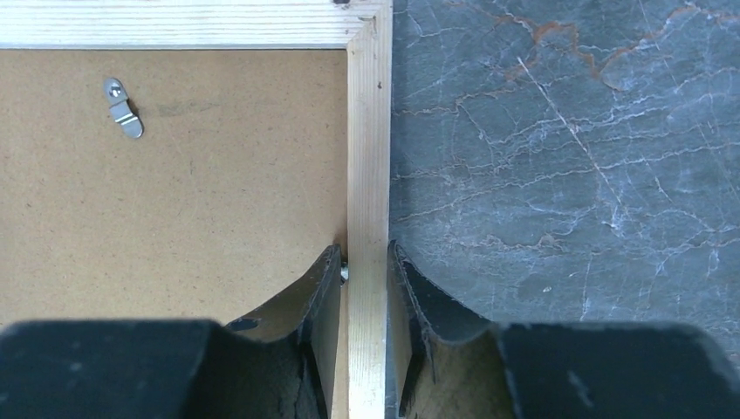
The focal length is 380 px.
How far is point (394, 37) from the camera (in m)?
0.142
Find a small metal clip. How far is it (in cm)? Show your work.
Pixel: (121, 113)
Edges: (106, 79), (135, 137)
Size in the image = √((135 - 106)² + (137 - 79)²) = 65 px
Actual size ≈ 2.4 cm
Distance from the camera = focal length · actual size / size in the image = 380 · 2.4 / 65 = 14.0 cm
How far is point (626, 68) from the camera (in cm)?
14.1
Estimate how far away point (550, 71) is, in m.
0.143
